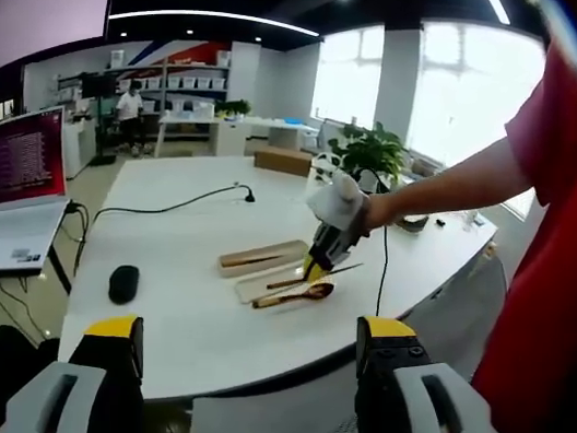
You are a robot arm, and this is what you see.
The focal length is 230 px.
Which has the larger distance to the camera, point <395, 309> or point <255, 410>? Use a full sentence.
Looking at point <395, 309> and point <255, 410>, the one further back is point <395, 309>.
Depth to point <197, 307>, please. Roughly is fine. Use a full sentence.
The photo places point <197, 307> at a depth of 389 mm.
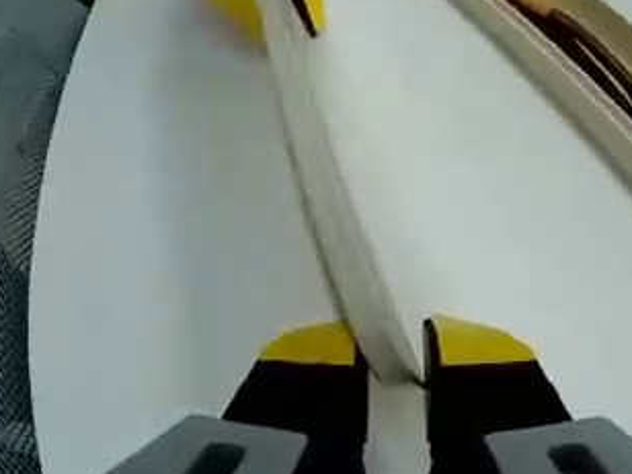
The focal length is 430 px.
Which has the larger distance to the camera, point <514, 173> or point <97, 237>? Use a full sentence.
Looking at point <514, 173> and point <97, 237>, the one further back is point <97, 237>.
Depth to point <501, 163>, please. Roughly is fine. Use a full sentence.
The photo places point <501, 163> at a depth of 150 mm.
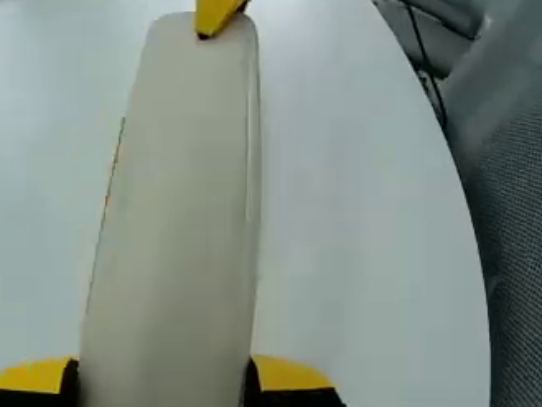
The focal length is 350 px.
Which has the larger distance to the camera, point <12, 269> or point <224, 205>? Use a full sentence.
Looking at point <12, 269> and point <224, 205>, the one further back is point <12, 269>.
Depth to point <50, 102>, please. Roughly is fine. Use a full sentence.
The photo places point <50, 102> at a depth of 291 mm.
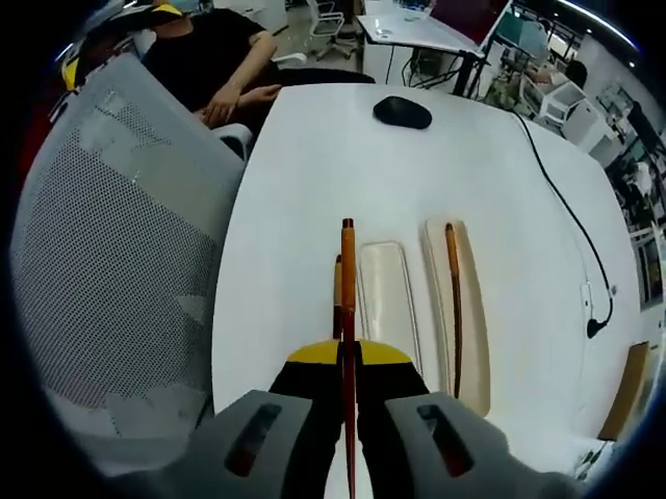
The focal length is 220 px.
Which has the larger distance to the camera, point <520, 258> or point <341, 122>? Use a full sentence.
Looking at point <520, 258> and point <341, 122>, the one further back is point <341, 122>.
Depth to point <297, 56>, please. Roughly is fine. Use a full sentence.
The photo places point <297, 56> at a depth of 682 mm.
